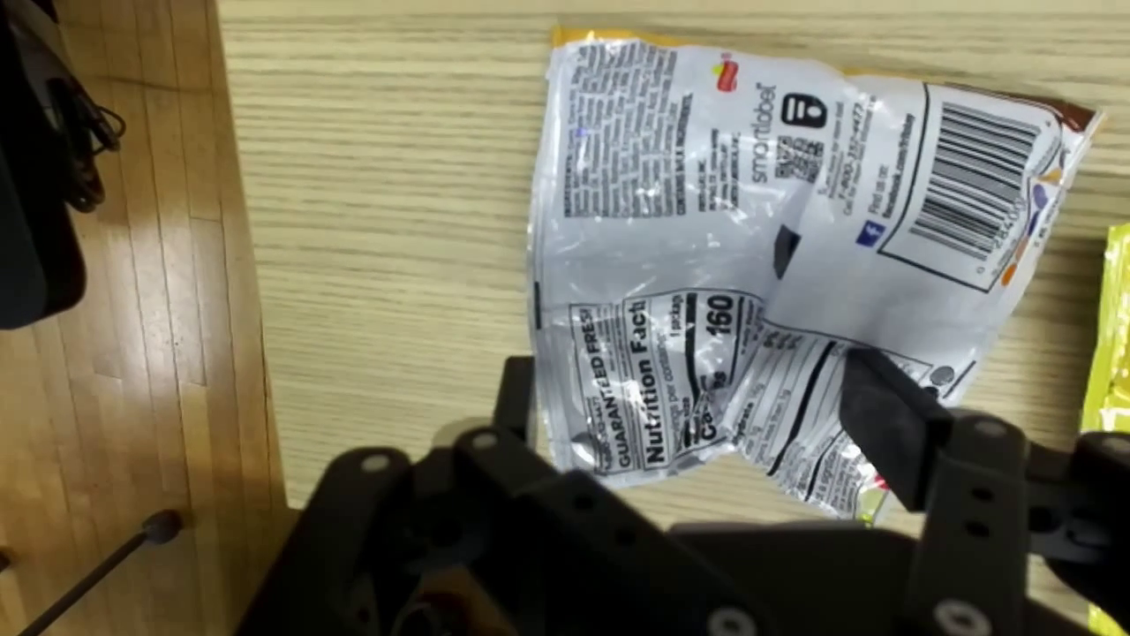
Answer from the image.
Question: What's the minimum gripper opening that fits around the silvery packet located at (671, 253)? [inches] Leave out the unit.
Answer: 4.8

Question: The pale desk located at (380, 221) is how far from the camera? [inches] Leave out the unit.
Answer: 7.7

